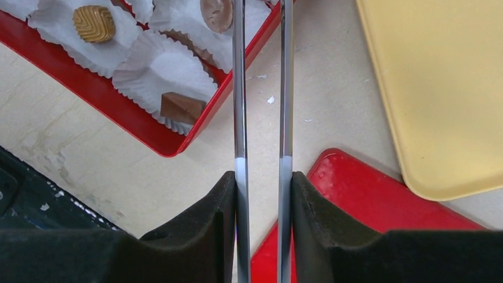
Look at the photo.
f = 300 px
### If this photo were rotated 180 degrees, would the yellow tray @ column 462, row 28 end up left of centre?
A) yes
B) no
A

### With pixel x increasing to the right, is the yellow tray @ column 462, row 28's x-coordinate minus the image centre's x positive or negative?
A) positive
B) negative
A

